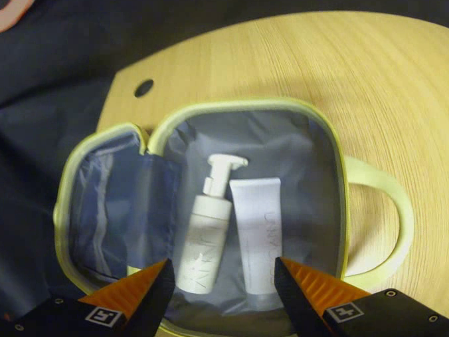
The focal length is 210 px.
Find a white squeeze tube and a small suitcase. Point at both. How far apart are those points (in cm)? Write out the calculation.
White squeeze tube: at (256, 236), depth ≈ 24.9 cm
Small suitcase: at (250, 113), depth ≈ 24.5 cm
Gap across the image ≈ 16.9 cm
Depth gap = 24.9 - 24.5 = 0.4 cm
Distance = √(gap across the image² + depth gap²) = √(16.9² + 0.4²) = 16.9 cm
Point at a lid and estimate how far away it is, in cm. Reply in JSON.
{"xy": [104, 206], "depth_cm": 32.1}
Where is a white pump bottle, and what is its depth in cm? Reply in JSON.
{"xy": [206, 236], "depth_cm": 25.0}
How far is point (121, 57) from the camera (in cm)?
40.8
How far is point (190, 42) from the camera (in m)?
0.41
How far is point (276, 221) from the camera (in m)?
0.24
